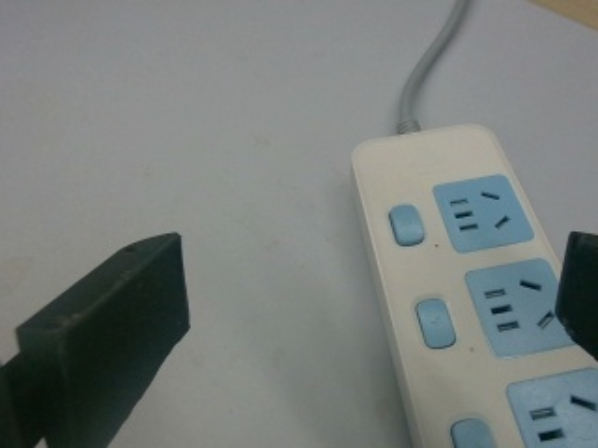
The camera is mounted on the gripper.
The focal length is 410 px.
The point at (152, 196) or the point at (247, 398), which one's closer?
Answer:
The point at (247, 398)
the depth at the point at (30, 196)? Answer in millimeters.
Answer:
241 millimeters
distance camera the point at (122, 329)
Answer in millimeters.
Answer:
74 millimeters
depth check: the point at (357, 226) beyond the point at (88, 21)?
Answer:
Nope
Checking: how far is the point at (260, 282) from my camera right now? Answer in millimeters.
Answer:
195 millimeters
